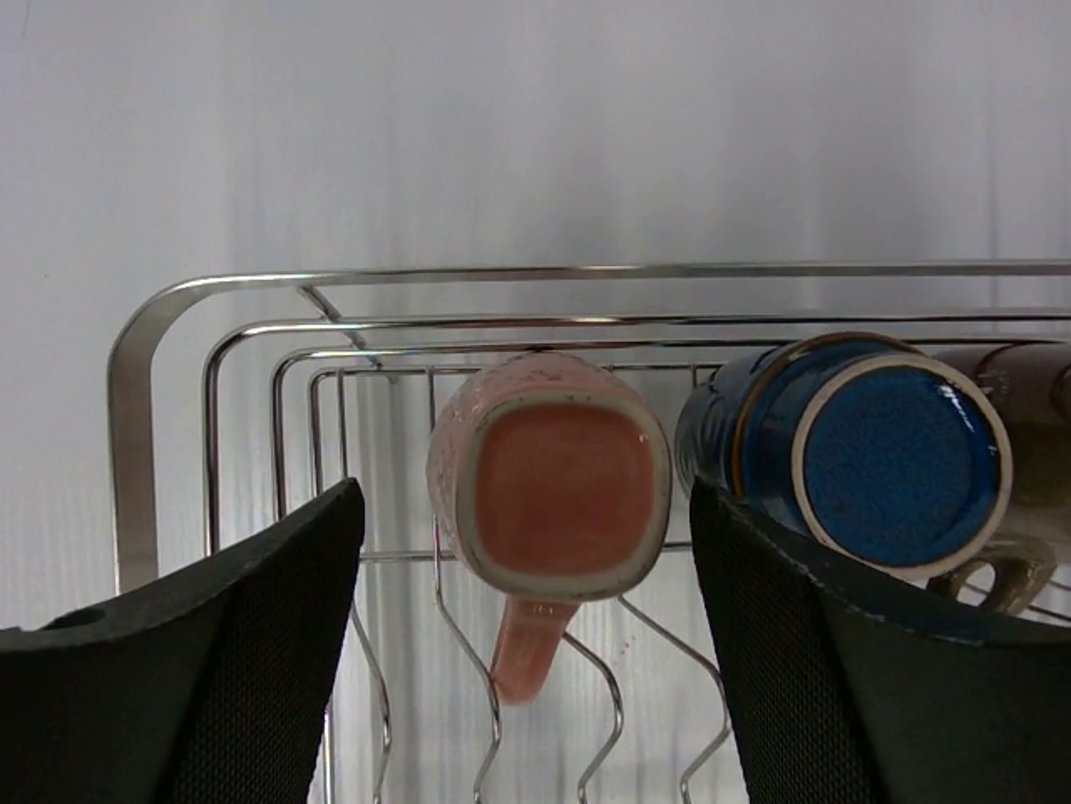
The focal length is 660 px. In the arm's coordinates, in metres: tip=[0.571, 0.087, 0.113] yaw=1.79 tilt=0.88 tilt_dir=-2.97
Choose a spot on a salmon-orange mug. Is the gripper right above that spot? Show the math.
Salmon-orange mug: pixel (548, 459)
Spot straight below the gripper: (524, 494)
Gap right in the image: about 0.004 m
Gap up in the image: about 0.009 m
Image right, in the arm's axes = (cos(yaw), sin(yaw)) = (cos(1.79), sin(1.79)) = (-0.217, 0.976)
Image up, in the arm's axes = (-sin(yaw), cos(yaw)) = (-0.976, -0.217)
Move = gap right * image right + gap up * image up = 0.004 * (-0.217, 0.976) + 0.009 * (-0.976, -0.217) = (-0.010, 0.002) m
Goal = tip + move = (0.571, 0.087) + (-0.010, 0.002) = (0.561, 0.089) m
Distance to move = sqrt((-0.010)^2 + 0.002^2) = 0.010 m
Lined up (within 0.02 m)? 0.010 < 0.02, so yes
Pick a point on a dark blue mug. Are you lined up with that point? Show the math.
Dark blue mug: pixel (849, 436)
Spot straight below the gripper: (524, 494)
Gap right in the image: about 0.071 m
Gap up in the image: about 0.013 m
Image right, in the arm's axes = (cos(yaw), sin(yaw)) = (cos(1.79), sin(1.79)) = (-0.217, 0.976)
Image up, in the arm's axes = (-sin(yaw), cos(yaw)) = (-0.976, -0.217)
Move = gap right * image right + gap up * image up = 0.071 * (-0.217, 0.976) + 0.013 * (-0.976, -0.217) = (-0.028, 0.066) m
Goal = tip + move = (0.571, 0.087) + (-0.028, 0.066) = (0.543, 0.153) m
Distance to move = sqrt((-0.028)^2 + 0.066^2) = 0.072 m
Lined up (within 0.02 m)? 0.072 >= 0.02, so no
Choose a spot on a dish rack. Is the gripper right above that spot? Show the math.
Dish rack: pixel (347, 394)
Spot straight below the gripper: (524, 494)
Gap right in the image: about -0.062 m
Gap up in the image: about 0.026 m
Image right, in the arm's axes = (cos(yaw), sin(yaw)) = (cos(1.79), sin(1.79)) = (-0.217, 0.976)
Image up, in the arm's axes = (-sin(yaw), cos(yaw)) = (-0.976, -0.217)
Move = gap right * image right + gap up * image up = -0.062 * (-0.217, 0.976) + 0.026 * (-0.976, -0.217) = (-0.012, -0.066) m
Goal = tip + move = (0.571, 0.087) + (-0.012, -0.066) = (0.559, 0.021) m
Distance to move = sqrt((-0.012)^2 + (-0.066)^2) = 0.067 m
Lined up (within 0.02 m)? 0.067 >= 0.02, so no
